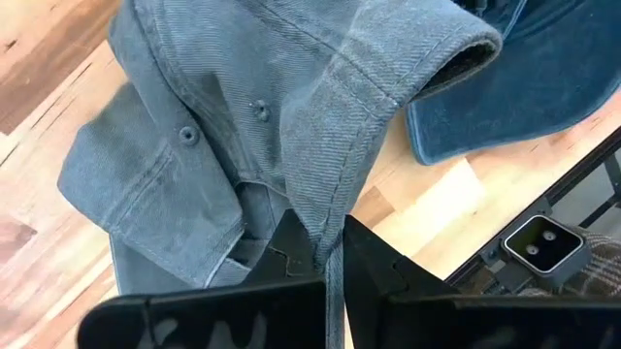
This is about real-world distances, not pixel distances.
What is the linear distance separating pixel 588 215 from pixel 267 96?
36.9 cm

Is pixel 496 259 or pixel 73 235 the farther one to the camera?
pixel 496 259

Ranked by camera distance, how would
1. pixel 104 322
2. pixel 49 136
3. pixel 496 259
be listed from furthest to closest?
pixel 496 259
pixel 49 136
pixel 104 322

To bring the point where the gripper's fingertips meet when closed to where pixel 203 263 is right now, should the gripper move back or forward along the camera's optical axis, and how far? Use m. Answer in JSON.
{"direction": "forward", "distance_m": 0.039}

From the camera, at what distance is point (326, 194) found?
93mm

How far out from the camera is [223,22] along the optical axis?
0.398 ft

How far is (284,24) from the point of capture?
0.116 metres

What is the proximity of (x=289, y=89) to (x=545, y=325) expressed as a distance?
0.103 meters

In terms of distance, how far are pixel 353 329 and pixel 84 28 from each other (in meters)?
0.188

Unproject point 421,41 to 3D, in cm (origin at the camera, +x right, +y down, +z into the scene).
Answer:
(2.9, -3.6, 8.3)

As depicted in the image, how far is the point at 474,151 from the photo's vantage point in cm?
25.3

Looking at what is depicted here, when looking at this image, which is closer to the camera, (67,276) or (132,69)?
(132,69)

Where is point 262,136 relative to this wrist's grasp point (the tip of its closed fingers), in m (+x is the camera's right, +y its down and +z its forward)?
(-0.030, -0.035, 0.016)

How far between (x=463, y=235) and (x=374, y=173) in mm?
118

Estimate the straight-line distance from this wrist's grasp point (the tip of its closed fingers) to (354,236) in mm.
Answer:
24

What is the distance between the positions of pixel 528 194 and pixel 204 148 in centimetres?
29.0

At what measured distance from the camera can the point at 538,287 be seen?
302 mm

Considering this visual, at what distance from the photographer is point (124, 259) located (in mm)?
168

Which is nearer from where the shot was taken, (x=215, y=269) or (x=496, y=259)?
(x=215, y=269)

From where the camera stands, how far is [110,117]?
15.2cm

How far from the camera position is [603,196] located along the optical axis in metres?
0.317

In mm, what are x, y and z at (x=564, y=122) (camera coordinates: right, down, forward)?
(181, -39, 223)

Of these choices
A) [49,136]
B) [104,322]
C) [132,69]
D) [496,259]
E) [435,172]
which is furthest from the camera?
[496,259]

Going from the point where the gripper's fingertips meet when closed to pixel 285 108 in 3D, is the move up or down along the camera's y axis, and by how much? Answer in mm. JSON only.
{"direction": "up", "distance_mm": 45}

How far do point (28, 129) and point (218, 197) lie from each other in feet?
0.387

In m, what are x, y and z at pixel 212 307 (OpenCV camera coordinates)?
(-0.011, 0.014, 0.034)

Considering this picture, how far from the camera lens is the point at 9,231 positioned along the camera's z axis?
0.183m
